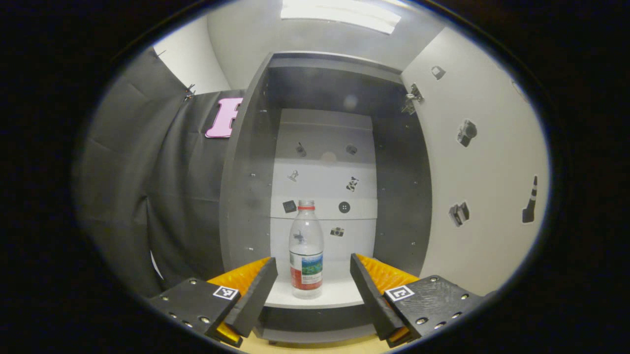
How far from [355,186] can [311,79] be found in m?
0.419

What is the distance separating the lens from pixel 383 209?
459mm

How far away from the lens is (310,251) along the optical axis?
0.781 feet

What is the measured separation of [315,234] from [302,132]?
1.422ft

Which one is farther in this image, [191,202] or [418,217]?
[191,202]

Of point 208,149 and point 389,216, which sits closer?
point 389,216

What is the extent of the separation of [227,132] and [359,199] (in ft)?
2.482

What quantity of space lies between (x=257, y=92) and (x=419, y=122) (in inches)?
14.66

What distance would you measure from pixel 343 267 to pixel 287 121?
618mm

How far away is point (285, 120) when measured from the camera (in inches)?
22.48

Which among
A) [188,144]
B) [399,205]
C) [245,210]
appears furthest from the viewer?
[188,144]

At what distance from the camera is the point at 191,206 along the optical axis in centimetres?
57.2

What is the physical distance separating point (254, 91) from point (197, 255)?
2.703 feet

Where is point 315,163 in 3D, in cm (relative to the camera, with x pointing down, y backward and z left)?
(-5.9, -53.0, -0.8)

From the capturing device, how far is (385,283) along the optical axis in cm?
8.3

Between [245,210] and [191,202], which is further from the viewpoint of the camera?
[191,202]

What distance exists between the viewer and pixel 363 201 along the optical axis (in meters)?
0.506

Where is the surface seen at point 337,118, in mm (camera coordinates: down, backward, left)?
(-276, -589, -97)

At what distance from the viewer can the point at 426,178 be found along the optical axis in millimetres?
271

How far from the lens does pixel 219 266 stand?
547 mm

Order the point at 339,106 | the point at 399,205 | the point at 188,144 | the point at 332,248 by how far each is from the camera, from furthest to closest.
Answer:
the point at 188,144 → the point at 339,106 → the point at 332,248 → the point at 399,205

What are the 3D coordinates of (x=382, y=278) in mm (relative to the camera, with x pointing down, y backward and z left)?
(90, -92, -55)

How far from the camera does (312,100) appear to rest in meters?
0.514
